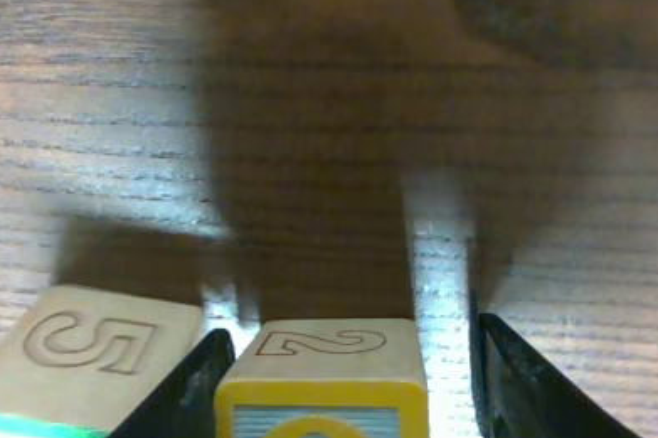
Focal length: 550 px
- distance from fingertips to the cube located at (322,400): 1.9 centimetres
